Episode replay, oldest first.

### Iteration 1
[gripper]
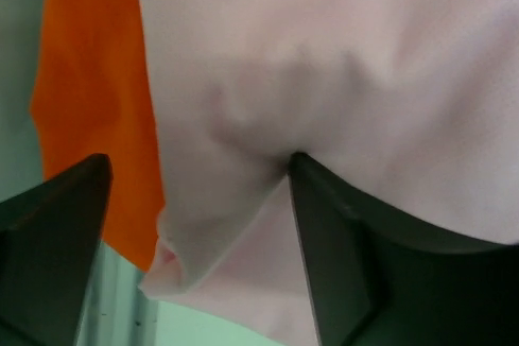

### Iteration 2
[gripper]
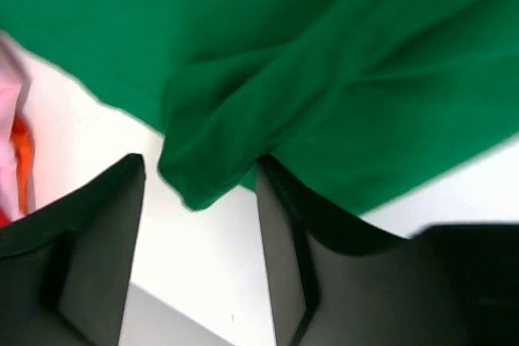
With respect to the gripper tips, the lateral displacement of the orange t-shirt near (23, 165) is 5 inches to the left.
